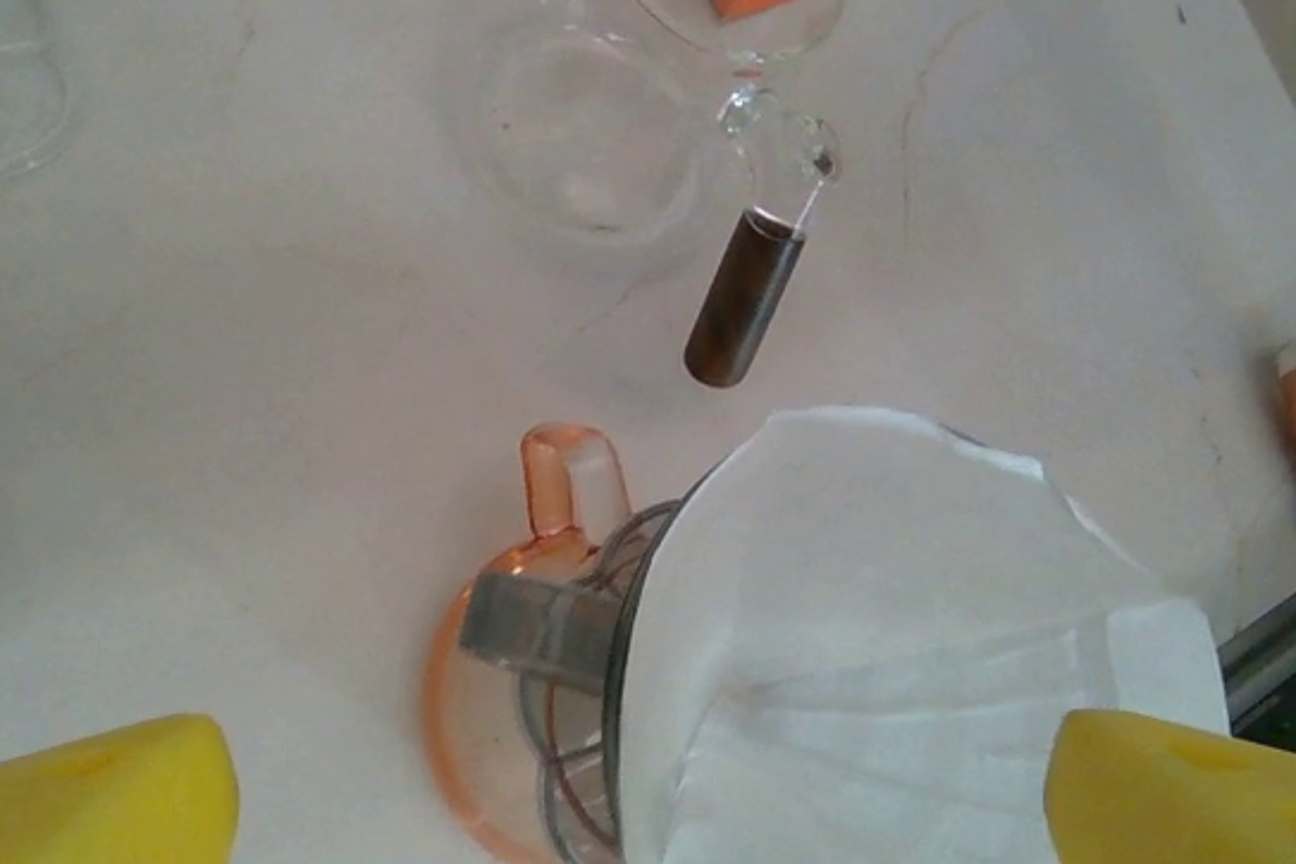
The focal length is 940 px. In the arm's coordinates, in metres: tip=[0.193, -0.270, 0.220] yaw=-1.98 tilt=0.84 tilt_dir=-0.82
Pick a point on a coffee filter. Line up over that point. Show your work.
Coffee filter: pixel (910, 676)
Spot straight below the gripper: (357, 728)
Offset right in the picture ≈ 0.083 m
Offset up in the picture ≈ 0.011 m
Picture right, in the arm's axes = (cos(yaw), sin(yaw)) = (cos(-1.98), sin(-1.98)) = (-0.398, -0.917)
Picture up, in the arm's axes = (-sin(yaw), cos(yaw)) = (0.917, -0.398)
Move = offset right * picture right + offset up * picture up = 0.083 * (-0.398, -0.917) + 0.011 * (0.917, -0.398) = (-0.023, -0.080) m
Goal = tip + move = (0.193, -0.270) + (-0.023, -0.080) = (0.170, -0.350) m
Distance to move = sqrt((-0.023)^2 + (-0.080)^2) = 0.083 m
Lined up before the move (within 0.02 m)? 0.083 >= 0.02, so no
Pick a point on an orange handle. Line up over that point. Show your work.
Orange handle: pixel (571, 488)
Spot straight below the gripper: (357, 728)
Offset right in the picture ≈ 0.056 m
Offset up in the picture ≈ 0.070 m
Picture right, in the arm's axes = (cos(yaw), sin(yaw)) = (cos(-1.98), sin(-1.98)) = (-0.398, -0.917)
Picture up, in the arm's axes = (-sin(yaw), cos(yaw)) = (0.917, -0.398)
Move = offset right * picture right + offset up * picture up = 0.056 * (-0.398, -0.917) + 0.070 * (0.917, -0.398) = (0.042, -0.079) m
Goal = tip + move = (0.193, -0.270) + (0.042, -0.079) = (0.235, -0.349) m
Distance to move = sqrt(0.042^2 + (-0.079)^2) = 0.089 m
Lined up before the move (within 0.02 m)? 0.089 >= 0.02, so no
